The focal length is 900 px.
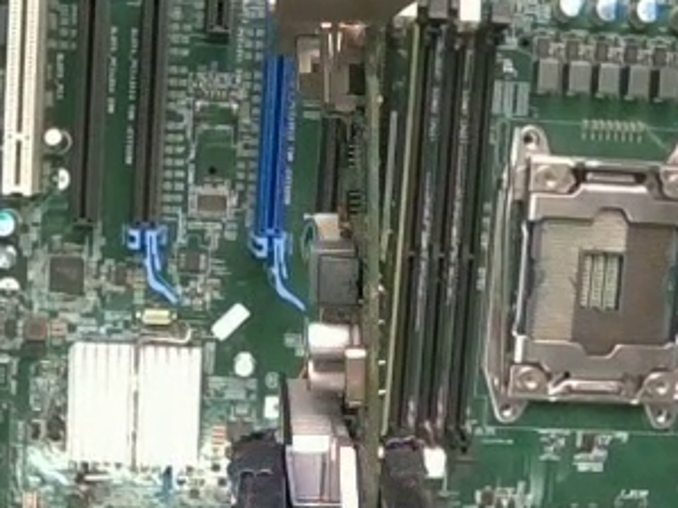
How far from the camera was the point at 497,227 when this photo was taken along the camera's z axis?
30.7 cm

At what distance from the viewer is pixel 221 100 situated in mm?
292

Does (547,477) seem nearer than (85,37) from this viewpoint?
No

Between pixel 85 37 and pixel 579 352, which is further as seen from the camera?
pixel 579 352

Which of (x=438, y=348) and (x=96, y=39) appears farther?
(x=438, y=348)

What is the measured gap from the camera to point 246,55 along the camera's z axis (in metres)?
0.29

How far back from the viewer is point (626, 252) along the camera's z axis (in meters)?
0.31

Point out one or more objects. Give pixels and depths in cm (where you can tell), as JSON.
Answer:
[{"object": "motherboard", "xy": [209, 221], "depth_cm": 29.7}, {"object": "gpu", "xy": [325, 404]}]

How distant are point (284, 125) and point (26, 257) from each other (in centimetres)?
9.6

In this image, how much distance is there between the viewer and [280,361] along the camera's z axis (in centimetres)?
30.7

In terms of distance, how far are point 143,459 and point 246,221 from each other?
8.7 centimetres

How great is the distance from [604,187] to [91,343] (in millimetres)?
180

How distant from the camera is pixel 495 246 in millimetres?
309

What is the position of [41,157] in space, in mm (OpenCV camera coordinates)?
(-97, -31, 284)

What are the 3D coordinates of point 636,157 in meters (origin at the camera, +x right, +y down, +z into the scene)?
(0.101, -0.033, 0.312)

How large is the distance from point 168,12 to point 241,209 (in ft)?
0.23

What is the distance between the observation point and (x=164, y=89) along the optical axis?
0.947 feet

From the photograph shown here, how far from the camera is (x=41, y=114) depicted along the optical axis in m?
0.28
